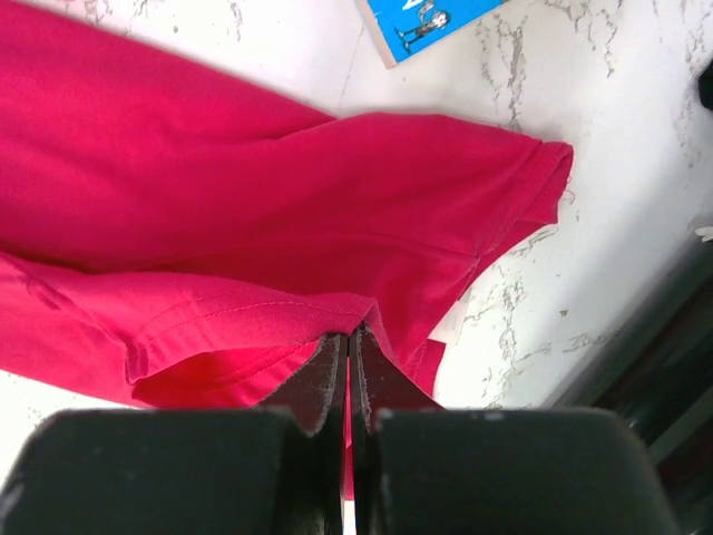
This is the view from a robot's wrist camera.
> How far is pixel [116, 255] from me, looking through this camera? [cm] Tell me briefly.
Maybe 23.9 centimeters.
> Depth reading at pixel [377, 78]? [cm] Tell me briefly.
Looks like 21.9 centimeters.
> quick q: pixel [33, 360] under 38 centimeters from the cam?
yes
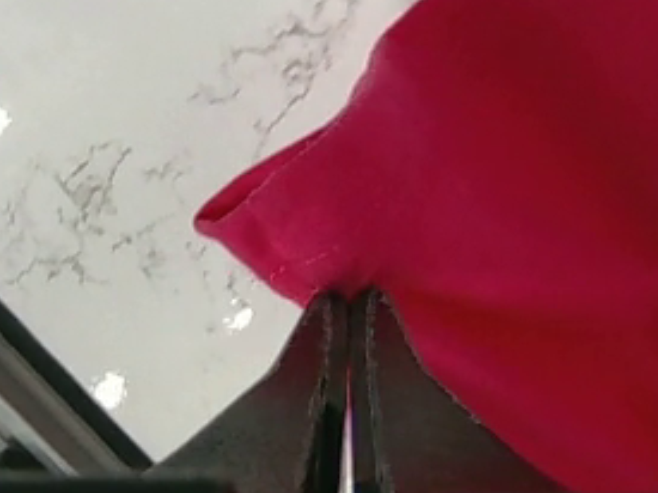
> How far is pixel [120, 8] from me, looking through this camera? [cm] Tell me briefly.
Maybe 24.6 centimeters.
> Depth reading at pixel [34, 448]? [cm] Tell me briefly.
Looks like 37.0 centimeters.
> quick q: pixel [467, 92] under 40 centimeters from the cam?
yes
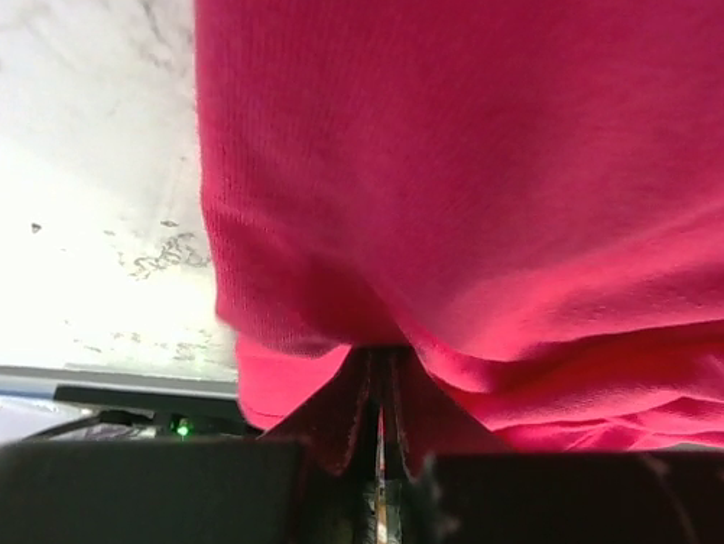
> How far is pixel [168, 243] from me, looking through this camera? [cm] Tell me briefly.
Maybe 11.4 centimeters.
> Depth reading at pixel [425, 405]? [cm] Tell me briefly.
Looks like 9.1 centimeters.
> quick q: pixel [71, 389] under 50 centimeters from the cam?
yes
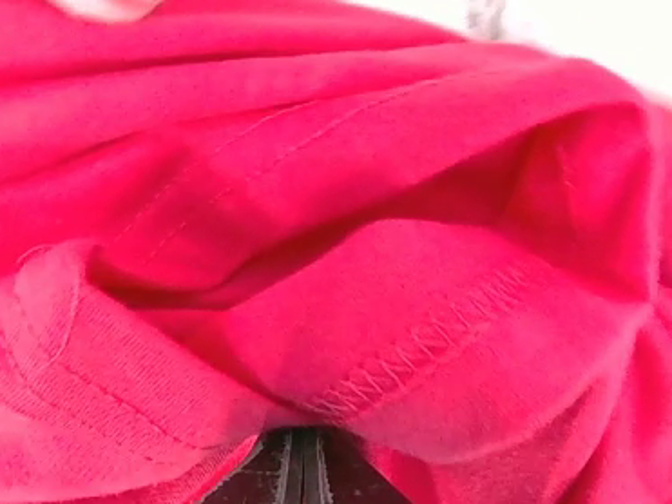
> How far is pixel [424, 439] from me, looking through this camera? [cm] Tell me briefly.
Maybe 11.8 centimeters.
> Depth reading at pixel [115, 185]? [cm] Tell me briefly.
Looks like 12.1 centimeters.
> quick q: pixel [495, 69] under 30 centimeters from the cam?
yes
